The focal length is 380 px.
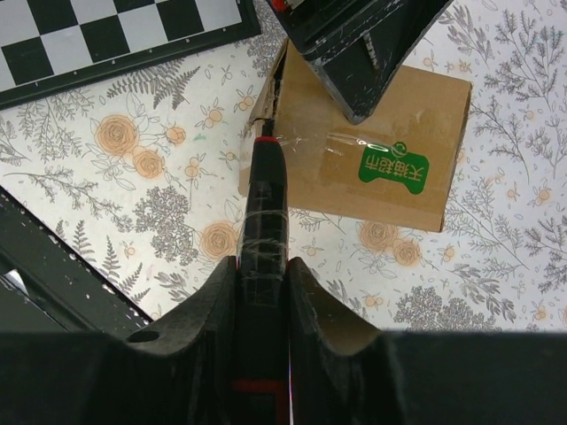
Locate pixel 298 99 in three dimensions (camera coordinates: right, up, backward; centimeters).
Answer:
(0.8, 6.4, -21.7)

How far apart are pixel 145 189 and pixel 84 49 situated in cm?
13.8

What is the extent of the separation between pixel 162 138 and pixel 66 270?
16.6 cm

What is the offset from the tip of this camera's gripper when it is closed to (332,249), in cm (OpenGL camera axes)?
(6.1, -2.0, -27.0)

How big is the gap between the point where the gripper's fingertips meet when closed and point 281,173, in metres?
0.040

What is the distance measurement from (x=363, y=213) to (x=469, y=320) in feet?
1.011

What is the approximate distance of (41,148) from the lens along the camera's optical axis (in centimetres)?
36.0

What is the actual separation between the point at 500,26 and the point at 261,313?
0.471 metres

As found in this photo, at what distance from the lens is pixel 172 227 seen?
389 millimetres

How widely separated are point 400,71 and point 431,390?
224 millimetres

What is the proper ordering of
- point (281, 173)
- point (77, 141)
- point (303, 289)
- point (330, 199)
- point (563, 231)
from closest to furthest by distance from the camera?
point (303, 289)
point (281, 173)
point (330, 199)
point (77, 141)
point (563, 231)

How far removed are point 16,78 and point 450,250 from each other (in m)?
0.474

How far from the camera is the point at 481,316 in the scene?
1.503 ft

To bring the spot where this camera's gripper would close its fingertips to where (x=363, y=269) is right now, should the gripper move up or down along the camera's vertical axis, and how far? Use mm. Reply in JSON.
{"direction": "down", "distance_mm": 43}

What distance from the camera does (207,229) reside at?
0.395 meters

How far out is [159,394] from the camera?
0.030 metres

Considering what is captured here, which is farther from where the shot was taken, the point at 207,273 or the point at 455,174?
the point at 455,174

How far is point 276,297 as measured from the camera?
0.097 metres

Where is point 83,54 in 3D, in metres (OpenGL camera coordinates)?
(-0.182, 0.144, -0.340)

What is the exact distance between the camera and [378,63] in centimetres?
18.5

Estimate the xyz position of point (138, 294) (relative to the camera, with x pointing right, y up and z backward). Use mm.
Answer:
(-151, -85, -390)

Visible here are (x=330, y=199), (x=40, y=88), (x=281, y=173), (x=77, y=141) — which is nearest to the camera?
(x=281, y=173)

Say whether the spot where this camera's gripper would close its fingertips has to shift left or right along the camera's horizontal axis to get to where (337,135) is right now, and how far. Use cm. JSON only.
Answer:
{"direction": "right", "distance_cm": 3.9}

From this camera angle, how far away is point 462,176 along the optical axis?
17.15 inches

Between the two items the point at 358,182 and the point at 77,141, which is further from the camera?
the point at 77,141

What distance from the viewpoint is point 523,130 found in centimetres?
44.2

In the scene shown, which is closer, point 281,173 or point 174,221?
point 281,173
